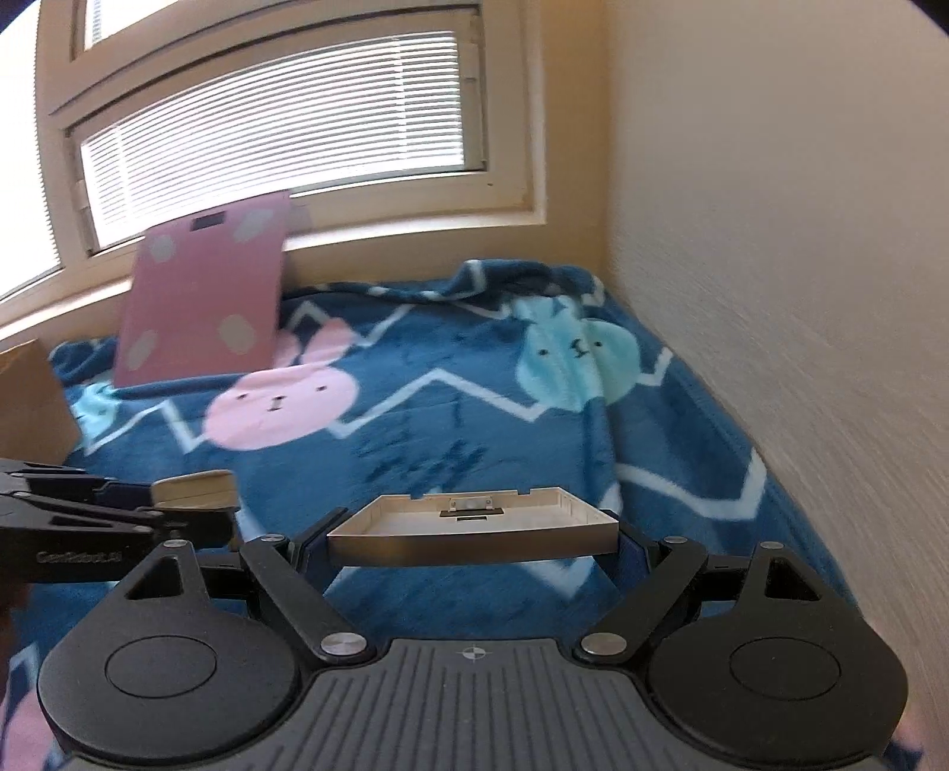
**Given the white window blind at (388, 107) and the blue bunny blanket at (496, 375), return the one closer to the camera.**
The blue bunny blanket is in front.

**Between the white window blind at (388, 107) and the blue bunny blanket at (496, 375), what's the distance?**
Straight line: 16.3 inches.

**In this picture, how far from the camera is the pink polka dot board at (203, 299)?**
Somewhere near 18.3 inches.

